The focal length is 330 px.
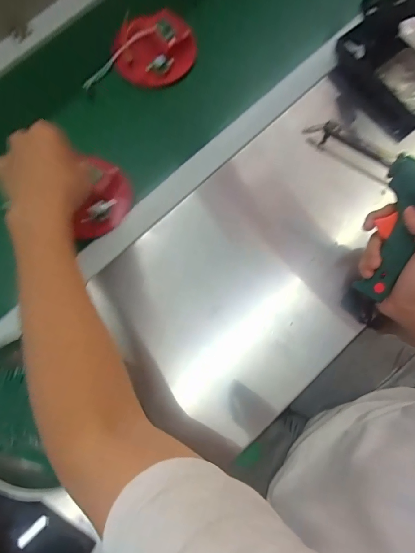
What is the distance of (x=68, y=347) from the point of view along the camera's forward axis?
0.982 feet

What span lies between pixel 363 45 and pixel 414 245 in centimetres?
33.7

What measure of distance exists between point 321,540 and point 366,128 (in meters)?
0.557

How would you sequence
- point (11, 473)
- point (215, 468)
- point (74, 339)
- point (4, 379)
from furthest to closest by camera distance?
1. point (4, 379)
2. point (11, 473)
3. point (74, 339)
4. point (215, 468)

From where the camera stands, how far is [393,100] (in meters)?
0.516

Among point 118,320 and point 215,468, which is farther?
point 118,320

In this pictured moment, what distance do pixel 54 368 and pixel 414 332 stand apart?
42.9 cm

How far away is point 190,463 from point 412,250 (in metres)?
0.325

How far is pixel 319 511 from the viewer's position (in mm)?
240

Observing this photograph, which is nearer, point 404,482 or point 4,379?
point 404,482

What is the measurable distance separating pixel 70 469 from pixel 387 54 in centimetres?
65.4

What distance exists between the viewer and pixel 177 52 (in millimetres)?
573

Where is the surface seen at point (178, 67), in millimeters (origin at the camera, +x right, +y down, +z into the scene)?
(-36, -282, 573)

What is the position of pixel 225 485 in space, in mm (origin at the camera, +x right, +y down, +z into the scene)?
(11, 129, 172)

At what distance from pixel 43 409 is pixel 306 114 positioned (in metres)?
0.517

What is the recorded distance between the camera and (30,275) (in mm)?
322

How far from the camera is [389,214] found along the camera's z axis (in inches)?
15.22

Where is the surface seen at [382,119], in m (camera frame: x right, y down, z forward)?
(0.261, -0.209, 0.534)

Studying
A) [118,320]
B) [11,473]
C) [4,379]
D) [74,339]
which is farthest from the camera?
[118,320]

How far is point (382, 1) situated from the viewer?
0.505 metres

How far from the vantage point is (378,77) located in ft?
1.751

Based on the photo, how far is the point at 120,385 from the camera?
289mm

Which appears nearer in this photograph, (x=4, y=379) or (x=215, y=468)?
(x=215, y=468)
